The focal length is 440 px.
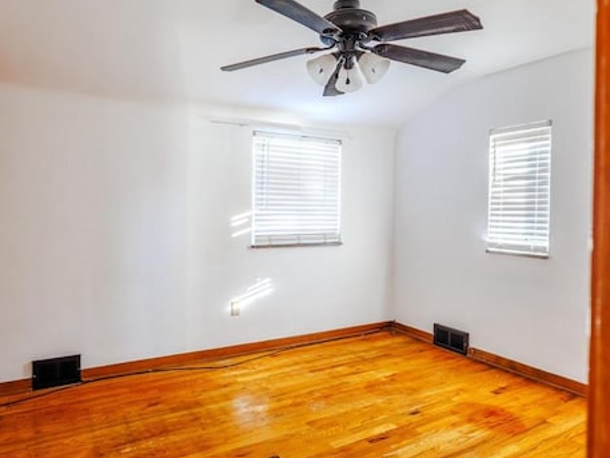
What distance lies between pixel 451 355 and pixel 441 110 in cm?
224

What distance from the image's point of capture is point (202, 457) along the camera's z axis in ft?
7.40

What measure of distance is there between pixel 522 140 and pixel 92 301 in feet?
11.5

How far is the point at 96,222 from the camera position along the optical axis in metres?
3.12

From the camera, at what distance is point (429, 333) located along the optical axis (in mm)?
4368

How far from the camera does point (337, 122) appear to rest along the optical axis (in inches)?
168

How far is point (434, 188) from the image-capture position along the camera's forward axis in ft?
14.1

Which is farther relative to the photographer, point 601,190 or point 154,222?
point 154,222

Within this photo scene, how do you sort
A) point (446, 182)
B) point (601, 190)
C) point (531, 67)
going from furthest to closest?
1. point (446, 182)
2. point (531, 67)
3. point (601, 190)

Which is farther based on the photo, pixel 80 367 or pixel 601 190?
pixel 80 367

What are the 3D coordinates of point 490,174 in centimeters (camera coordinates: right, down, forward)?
(154, -46, 378)

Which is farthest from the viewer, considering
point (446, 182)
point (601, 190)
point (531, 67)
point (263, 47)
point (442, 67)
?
point (446, 182)

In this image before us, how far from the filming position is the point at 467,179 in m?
3.98

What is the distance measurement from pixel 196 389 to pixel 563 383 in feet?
8.62

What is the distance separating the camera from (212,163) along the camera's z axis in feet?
11.9

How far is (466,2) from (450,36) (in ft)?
1.45

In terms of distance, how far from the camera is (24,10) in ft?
7.50

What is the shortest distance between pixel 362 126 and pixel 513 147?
142cm

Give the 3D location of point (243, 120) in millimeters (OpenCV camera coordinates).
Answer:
(-538, -937, 3731)

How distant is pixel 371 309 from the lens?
15.3 ft

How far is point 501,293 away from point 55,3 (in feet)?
12.3

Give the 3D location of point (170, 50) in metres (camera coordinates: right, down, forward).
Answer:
(-0.90, -1.19, 2.83)

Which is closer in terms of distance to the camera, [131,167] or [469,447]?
[469,447]
